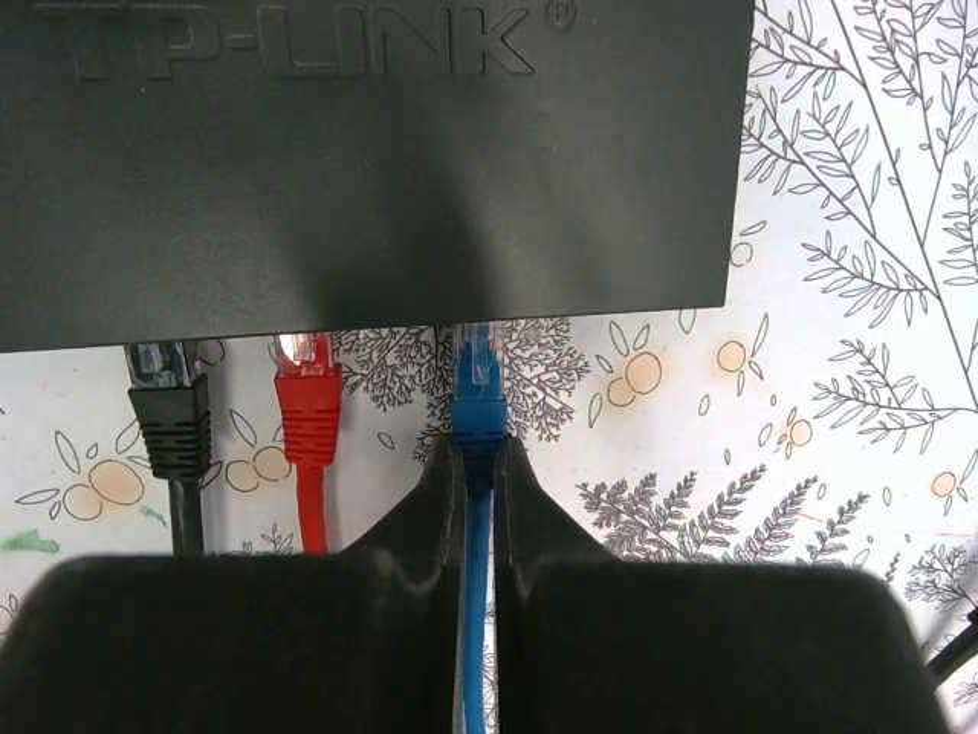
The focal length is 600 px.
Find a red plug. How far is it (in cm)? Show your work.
Pixel: (310, 375)
Endpoints: (284, 442), (336, 442)
Apparent span = 336 − 284 = 52 px
Physical span ≈ 1.1 cm
Distance = focal length × physical span ÷ apparent span = 600 × 1.1 ÷ 52 = 12.7 cm
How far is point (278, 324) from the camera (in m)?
0.112
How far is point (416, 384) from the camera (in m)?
0.146
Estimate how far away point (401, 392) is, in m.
0.146
